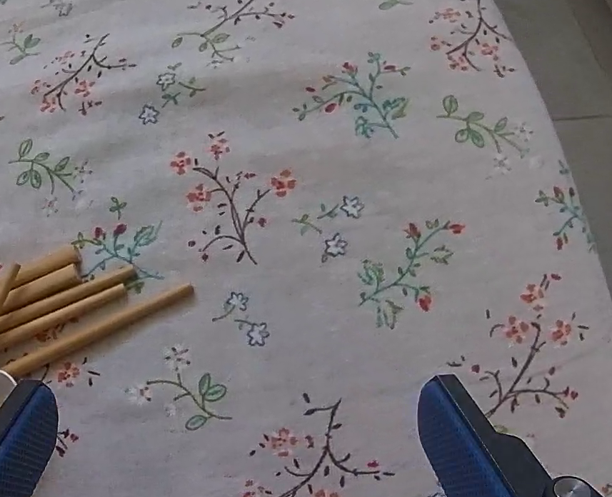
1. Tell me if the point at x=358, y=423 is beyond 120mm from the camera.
yes
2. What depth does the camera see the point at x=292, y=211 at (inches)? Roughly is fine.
about 8in
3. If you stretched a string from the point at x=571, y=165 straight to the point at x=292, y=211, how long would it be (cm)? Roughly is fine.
about 49cm
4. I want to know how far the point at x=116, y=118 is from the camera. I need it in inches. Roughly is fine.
about 9in
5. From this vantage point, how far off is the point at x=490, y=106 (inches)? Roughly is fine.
about 9in
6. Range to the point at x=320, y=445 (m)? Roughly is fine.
about 0.19m
